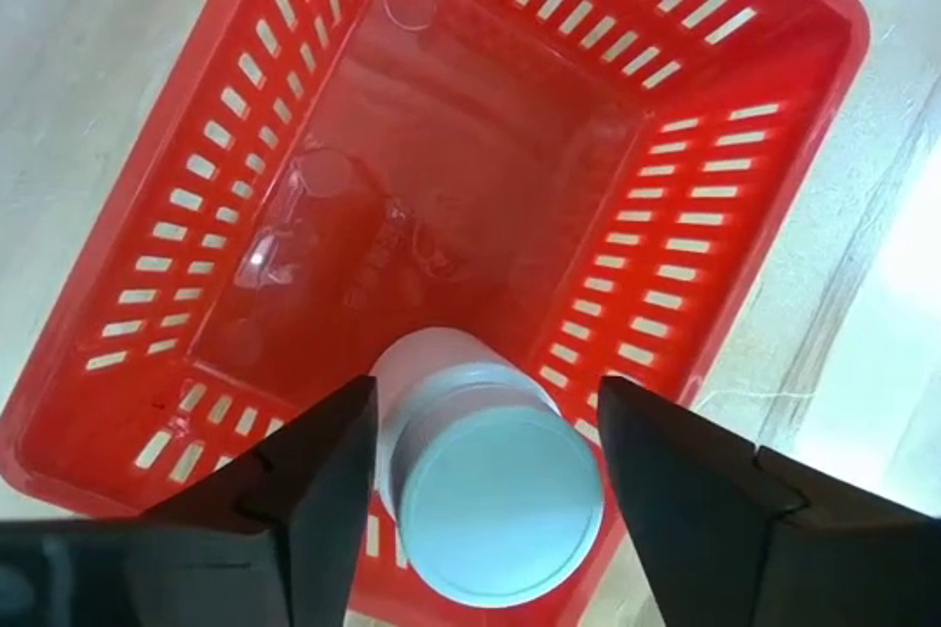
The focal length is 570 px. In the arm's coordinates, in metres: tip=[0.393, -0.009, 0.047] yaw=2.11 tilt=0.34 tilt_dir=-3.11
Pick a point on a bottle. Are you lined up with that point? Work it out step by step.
Bottle: pixel (488, 471)
Going straight down, the gripper lands at: (501, 408)
Gap right in the image ≈ -0.004 m
Gap up in the image ≈ -0.009 m
Image right, in the arm's axes = (cos(yaw), sin(yaw)) = (cos(2.11), sin(2.11)) = (-0.513, 0.858)
Image up, in the arm's axes = (-sin(yaw), cos(yaw)) = (-0.858, -0.513)
Move = gap right × image right + gap up × image up = -0.004 × (-0.513, 0.858) + (-0.009) × (-0.858, -0.513) = (0.010, 0.001) m
New position = tip + move = (0.393, -0.009) + (0.010, 0.001) = (0.403, -0.008) m
Length of the move = √(0.010² + 0.001²) = 0.010 m
Lined up (within 0.02 m)? 0.010 < 0.02, so yes
